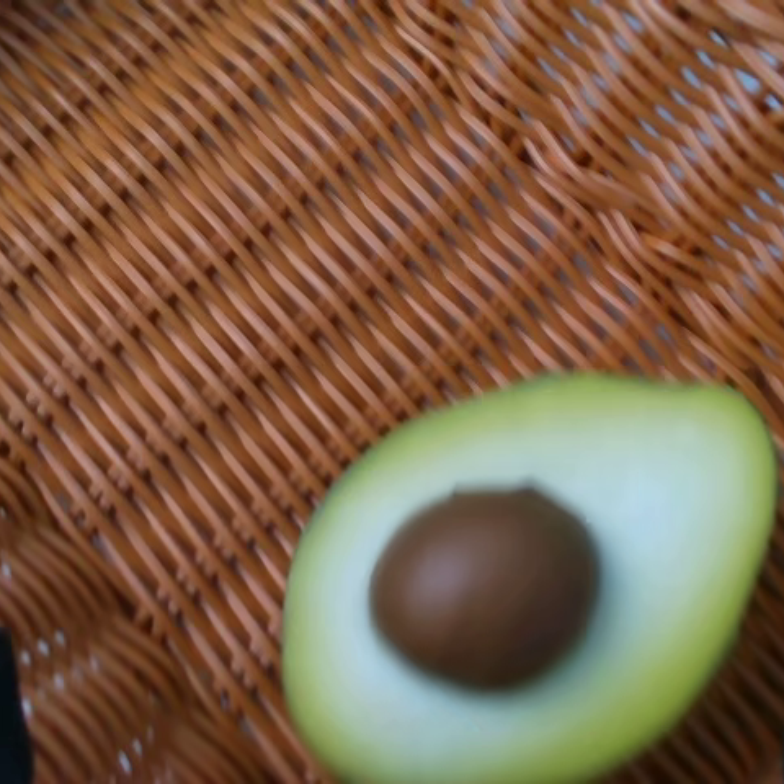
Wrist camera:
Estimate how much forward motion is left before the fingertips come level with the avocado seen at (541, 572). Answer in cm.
3.1 cm

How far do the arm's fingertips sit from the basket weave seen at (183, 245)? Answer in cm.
12.4 cm

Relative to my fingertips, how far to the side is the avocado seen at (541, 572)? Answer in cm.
2.1 cm right

